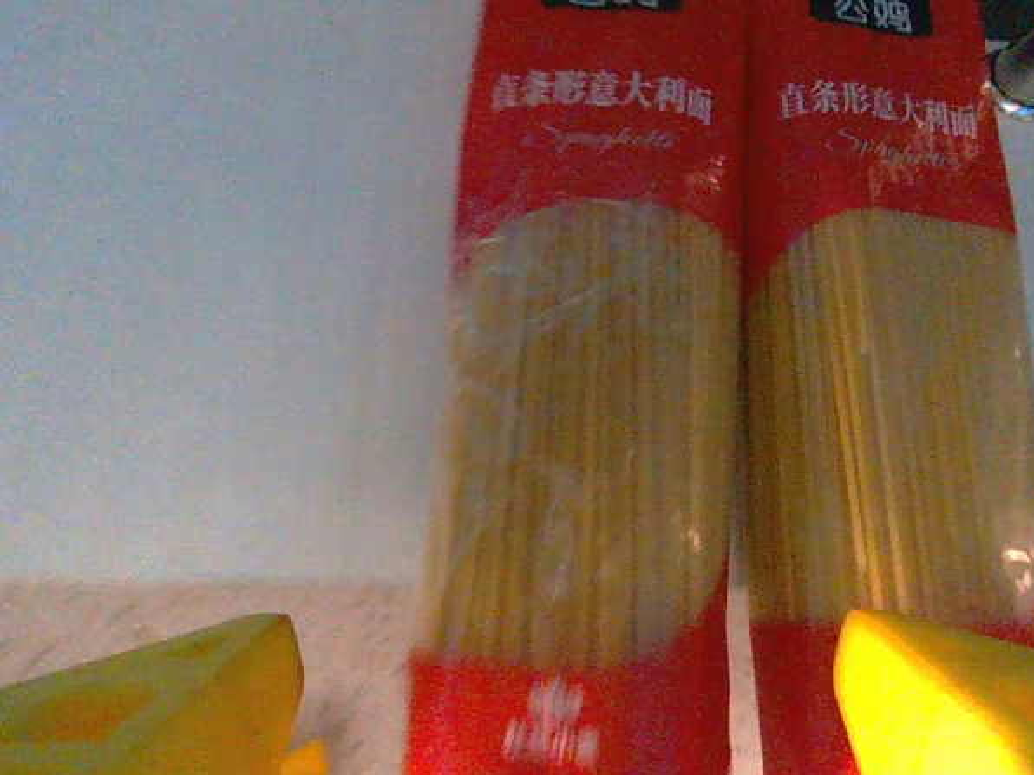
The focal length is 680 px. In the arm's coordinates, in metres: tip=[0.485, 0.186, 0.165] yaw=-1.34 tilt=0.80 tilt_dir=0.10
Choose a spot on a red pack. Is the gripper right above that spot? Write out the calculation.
Red pack: pixel (568, 666)
Going straight down, the gripper lands at: (533, 640)
Offset right in the image ≈ 0.007 m
Offset up in the image ≈ -0.006 m
Image right, in the arm's axes = (cos(yaw), sin(yaw)) = (cos(-1.34), sin(-1.34)) = (0.229, -0.973)
Image up, in the arm's axes = (-sin(yaw), cos(yaw)) = (0.973, 0.229)
Move = offset right × image right + offset up × image up = 0.007 × (0.229, -0.973) + (-0.006) × (0.973, 0.229) = (-0.004, -0.008) m
New position = tip + move = (0.485, 0.186) + (-0.004, -0.008) = (0.481, 0.178) m
Distance to move = √((-0.004)² + (-0.008)²) = 0.009 m
Lined up (within 0.02 m)? 0.009 < 0.02, so yes
